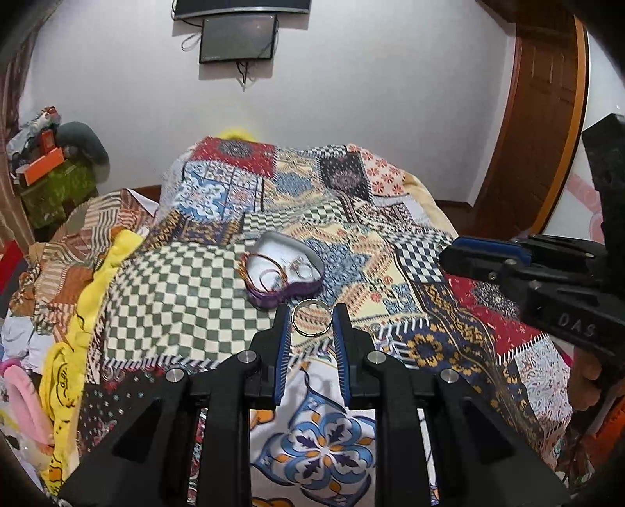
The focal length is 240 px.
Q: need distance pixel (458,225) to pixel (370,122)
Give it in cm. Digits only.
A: 115.7
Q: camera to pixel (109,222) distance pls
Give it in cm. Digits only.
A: 66.3
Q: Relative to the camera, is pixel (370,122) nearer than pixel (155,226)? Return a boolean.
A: false
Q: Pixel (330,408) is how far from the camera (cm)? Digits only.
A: 16.3
